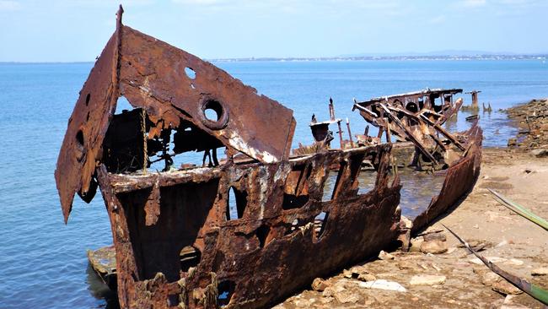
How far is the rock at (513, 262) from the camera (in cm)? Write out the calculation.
Endpoints: (506, 260), (523, 263)
True size ≈ 25.2 cm
Size in pixels = √((523 − 506)² + (263 − 260)²) = 17 px
Focal length ≈ 580 px
Distance from the camera = focal length × true size / size in pixels = 580 × 25.2 / 17 = 859.8 cm
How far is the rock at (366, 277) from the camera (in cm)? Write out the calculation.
Endpoints: (357, 278), (376, 278)
True size ≈ 25.9 cm
Size in pixels = 376 − 357 = 19 px
Distance from the camera = focal length × true size / size in pixels = 580 × 25.9 / 19 = 790.6 cm
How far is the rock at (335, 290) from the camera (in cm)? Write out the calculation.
Endpoints: (322, 292), (346, 289)
True size ≈ 30.8 cm
Size in pixels = √((346 − 322)² + (292 − 289)²) = 24 px
Distance from the camera = focal length × true size / size in pixels = 580 × 30.8 / 24 = 744.3 cm
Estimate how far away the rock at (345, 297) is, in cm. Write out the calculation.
Endpoints: (334, 297), (359, 295)
True size ≈ 31.8 cm
Size in pixels = √((359 − 334)² + (297 − 295)²) = 25 px
Distance from the camera = focal length × true size / size in pixels = 580 × 31.8 / 25 = 737.8 cm
